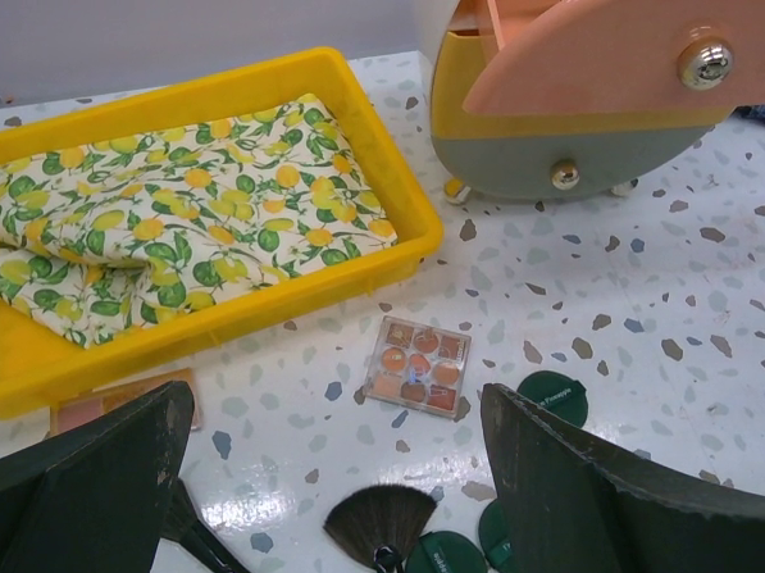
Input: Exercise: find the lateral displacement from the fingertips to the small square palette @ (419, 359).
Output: Right: 2.0 inches
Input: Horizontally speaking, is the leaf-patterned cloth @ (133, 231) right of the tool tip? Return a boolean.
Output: False
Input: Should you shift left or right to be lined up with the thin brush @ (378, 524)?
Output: Right
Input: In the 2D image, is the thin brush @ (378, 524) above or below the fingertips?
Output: Below
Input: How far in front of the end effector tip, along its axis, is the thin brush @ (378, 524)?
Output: 1.2 inches
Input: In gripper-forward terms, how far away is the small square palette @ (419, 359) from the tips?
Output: 5.7 inches
